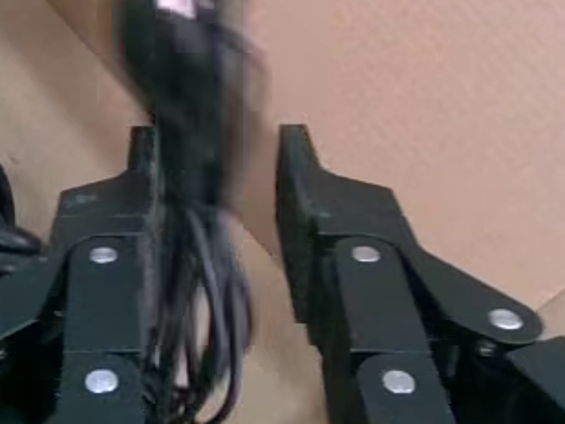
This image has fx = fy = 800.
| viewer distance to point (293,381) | 281 millimeters |
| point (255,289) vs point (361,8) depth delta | 48 millimeters |
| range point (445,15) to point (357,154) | 48 millimeters |
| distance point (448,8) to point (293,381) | 133 millimeters |
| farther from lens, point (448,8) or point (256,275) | Point (256,275) |
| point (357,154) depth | 247 millimeters |
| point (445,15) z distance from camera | 234 millimeters |
